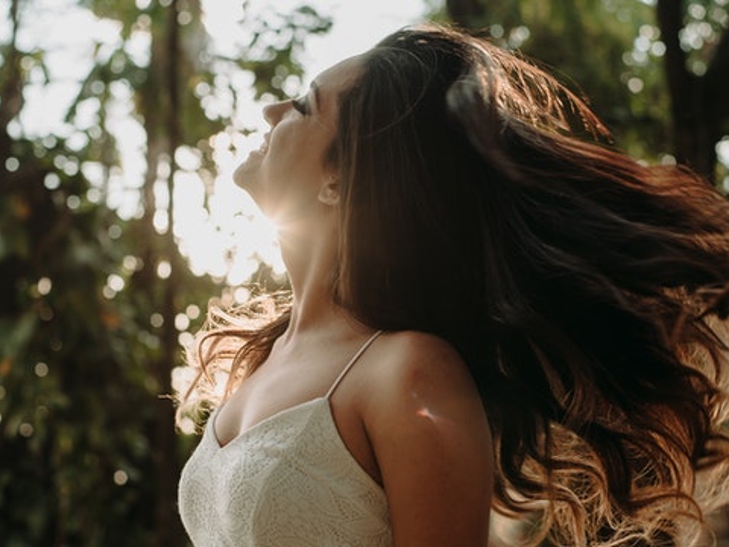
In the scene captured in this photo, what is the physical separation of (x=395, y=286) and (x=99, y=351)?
13.9 ft

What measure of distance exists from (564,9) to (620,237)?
5145 mm

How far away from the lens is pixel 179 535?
5209 mm

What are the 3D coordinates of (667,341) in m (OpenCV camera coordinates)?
(0.50, 0.11, 2.04)

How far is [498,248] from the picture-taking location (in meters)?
2.01

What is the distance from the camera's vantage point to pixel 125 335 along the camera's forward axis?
6.20 m

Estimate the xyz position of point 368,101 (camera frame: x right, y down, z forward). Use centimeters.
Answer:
(1, -29, 206)

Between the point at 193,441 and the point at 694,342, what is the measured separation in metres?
4.62

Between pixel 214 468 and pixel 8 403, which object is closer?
pixel 214 468

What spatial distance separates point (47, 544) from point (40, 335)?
3.67 feet

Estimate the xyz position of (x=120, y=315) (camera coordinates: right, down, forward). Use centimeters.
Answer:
(-121, 21, 617)

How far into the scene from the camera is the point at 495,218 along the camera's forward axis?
2044mm

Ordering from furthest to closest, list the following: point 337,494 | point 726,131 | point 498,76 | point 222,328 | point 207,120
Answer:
point 726,131
point 207,120
point 222,328
point 498,76
point 337,494

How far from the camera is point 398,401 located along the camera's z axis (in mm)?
1765

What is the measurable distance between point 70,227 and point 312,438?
14.1 ft

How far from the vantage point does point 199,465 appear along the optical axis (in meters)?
2.10

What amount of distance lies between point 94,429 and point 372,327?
4.26m

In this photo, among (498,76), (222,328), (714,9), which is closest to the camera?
(498,76)

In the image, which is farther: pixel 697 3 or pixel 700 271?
pixel 697 3

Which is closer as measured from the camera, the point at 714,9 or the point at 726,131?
the point at 726,131

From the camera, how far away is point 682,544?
2.58 meters

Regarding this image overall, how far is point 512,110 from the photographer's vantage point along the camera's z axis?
2243mm

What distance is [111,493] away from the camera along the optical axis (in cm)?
630
